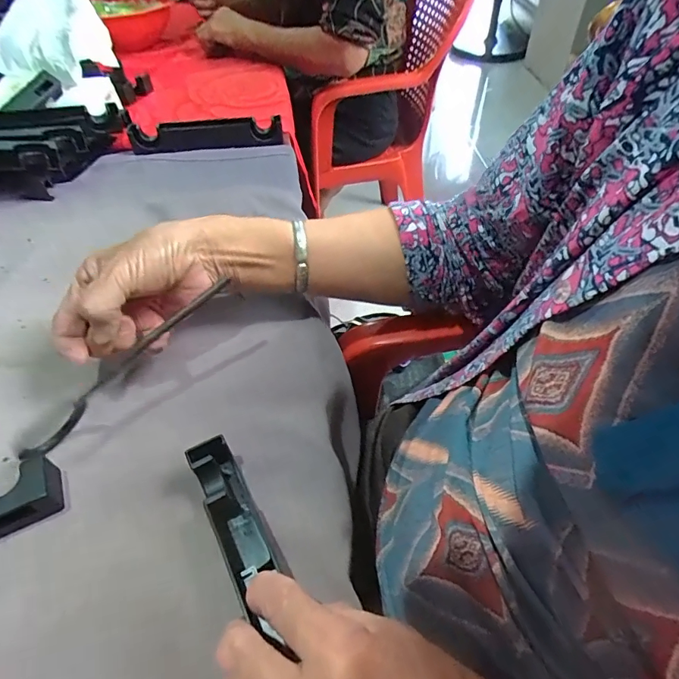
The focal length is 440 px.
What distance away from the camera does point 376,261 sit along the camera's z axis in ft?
1.141

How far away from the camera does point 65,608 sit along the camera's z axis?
237mm

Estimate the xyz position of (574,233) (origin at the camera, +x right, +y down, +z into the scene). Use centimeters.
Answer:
(11.8, -5.3, 21.9)

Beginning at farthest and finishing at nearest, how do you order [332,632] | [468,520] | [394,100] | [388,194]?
1. [388,194]
2. [394,100]
3. [468,520]
4. [332,632]

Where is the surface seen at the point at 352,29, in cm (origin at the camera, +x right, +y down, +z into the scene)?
(2.0, -48.6, 68.9)

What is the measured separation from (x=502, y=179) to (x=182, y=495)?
0.289 metres

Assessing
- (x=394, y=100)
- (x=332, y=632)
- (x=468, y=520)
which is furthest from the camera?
(x=394, y=100)

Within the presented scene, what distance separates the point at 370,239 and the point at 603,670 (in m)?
0.283

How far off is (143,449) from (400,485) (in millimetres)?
180

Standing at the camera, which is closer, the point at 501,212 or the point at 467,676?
the point at 467,676

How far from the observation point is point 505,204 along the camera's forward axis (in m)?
0.287

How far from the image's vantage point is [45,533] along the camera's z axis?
0.873ft

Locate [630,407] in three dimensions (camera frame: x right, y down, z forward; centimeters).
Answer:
(11.6, 2.7, 17.5)

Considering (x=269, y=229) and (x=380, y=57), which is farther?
(x=380, y=57)

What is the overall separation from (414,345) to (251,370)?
0.151m

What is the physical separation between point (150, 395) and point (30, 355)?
12.1 cm

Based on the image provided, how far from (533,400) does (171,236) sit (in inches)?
9.88

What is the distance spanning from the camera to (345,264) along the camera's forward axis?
1.136ft

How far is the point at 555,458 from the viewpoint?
203 mm

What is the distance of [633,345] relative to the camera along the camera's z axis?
17.9 cm

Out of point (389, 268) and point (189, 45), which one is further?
point (189, 45)

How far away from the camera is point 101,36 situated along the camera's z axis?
616 millimetres

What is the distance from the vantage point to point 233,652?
6.92 inches
